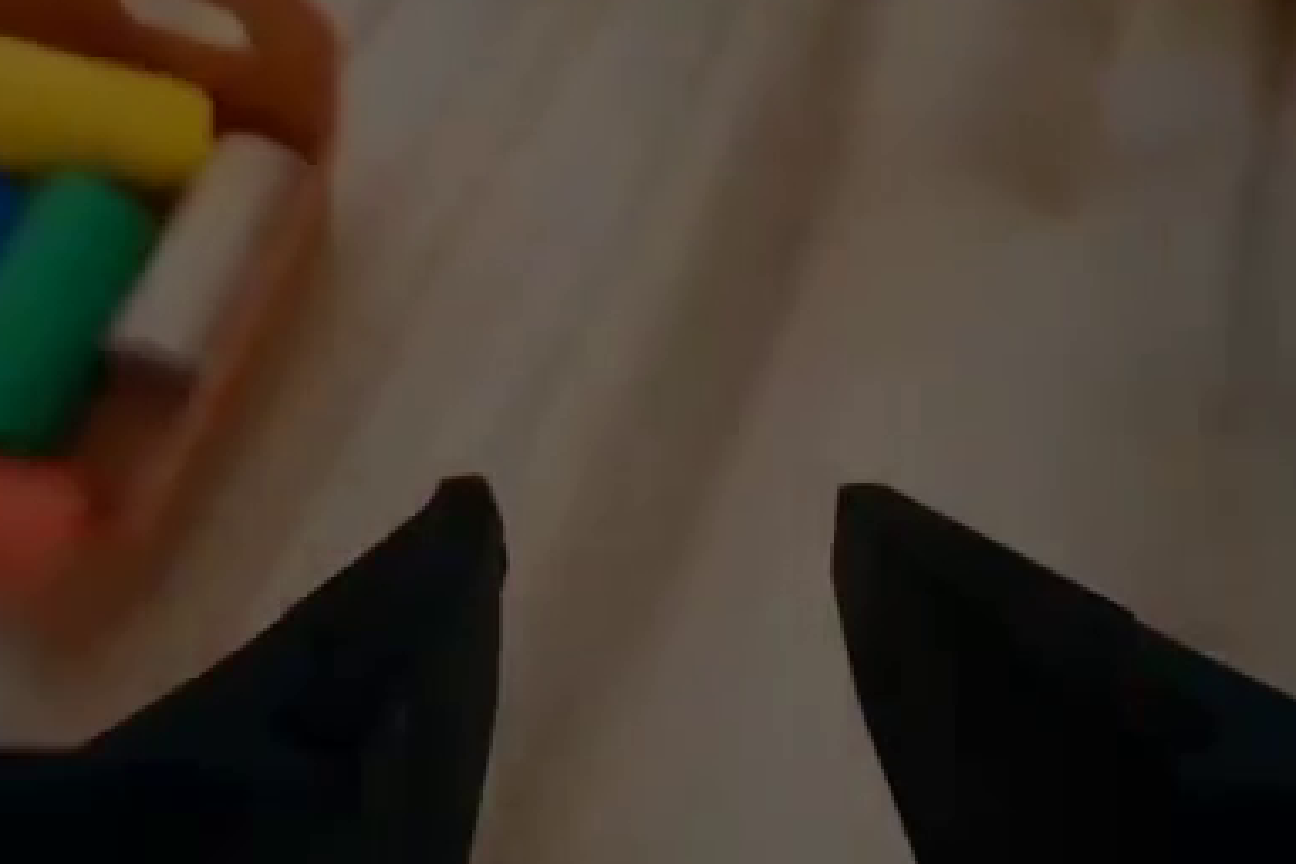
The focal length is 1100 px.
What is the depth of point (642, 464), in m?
0.258
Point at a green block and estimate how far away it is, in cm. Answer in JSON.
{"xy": [11, 376], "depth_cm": 22.2}
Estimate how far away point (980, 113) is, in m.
0.319
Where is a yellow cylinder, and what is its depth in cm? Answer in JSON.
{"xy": [32, 106], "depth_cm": 24.0}
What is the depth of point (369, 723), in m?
0.061
